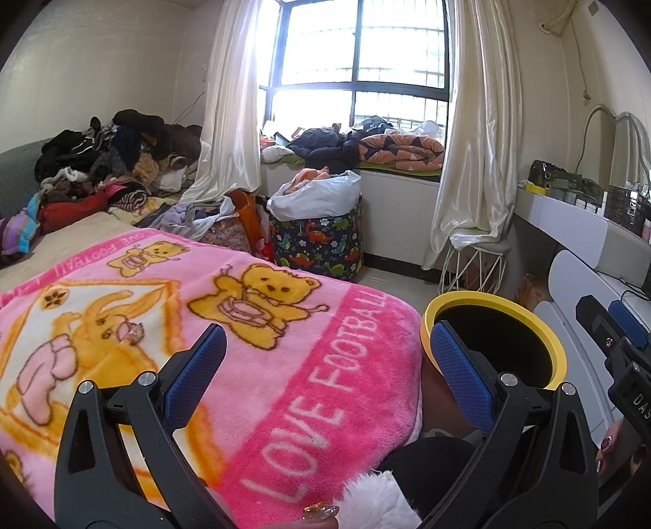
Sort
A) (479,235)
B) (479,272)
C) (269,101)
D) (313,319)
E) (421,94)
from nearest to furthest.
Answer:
(313,319) → (479,235) → (479,272) → (421,94) → (269,101)

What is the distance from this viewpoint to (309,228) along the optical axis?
1.235m

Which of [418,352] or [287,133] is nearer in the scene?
[418,352]

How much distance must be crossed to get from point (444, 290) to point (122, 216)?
2.010 meters

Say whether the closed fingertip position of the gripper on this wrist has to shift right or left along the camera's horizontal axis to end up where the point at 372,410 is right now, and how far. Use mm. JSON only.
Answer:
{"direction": "right", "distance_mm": 51}

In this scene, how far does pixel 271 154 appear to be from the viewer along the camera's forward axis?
66.81 inches

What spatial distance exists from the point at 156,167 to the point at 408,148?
5.315 ft

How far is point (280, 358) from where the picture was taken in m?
0.293

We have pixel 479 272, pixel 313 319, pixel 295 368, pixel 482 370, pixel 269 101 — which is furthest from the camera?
pixel 269 101

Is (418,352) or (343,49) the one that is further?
(343,49)

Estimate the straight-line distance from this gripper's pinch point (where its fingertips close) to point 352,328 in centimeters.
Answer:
24.4

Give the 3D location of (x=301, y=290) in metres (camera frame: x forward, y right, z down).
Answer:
(0.443, -0.041, 0.055)

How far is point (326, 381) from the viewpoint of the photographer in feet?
0.864

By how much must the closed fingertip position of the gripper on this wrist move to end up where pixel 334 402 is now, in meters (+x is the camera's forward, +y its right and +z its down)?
(0.105, 0.011, 0.118)

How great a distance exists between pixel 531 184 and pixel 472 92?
1.896ft

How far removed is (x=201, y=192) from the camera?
1.525 metres

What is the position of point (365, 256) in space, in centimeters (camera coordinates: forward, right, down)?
(169.4, 27.9, -1.8)

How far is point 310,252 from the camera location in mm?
1305

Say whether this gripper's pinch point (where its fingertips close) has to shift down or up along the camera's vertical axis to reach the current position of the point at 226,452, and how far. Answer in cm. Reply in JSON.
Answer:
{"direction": "down", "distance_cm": 14.0}

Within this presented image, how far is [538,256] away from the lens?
1.132m

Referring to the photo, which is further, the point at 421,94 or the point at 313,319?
the point at 421,94

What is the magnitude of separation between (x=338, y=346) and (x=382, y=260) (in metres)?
1.386

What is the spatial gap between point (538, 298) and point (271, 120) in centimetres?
265.6

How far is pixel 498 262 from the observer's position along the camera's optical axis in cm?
107.4

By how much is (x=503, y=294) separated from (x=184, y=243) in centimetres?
171.5

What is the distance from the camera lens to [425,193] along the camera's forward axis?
1.380 metres

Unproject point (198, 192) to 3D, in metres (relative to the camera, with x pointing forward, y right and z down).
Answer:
(1.518, -0.862, -0.457)
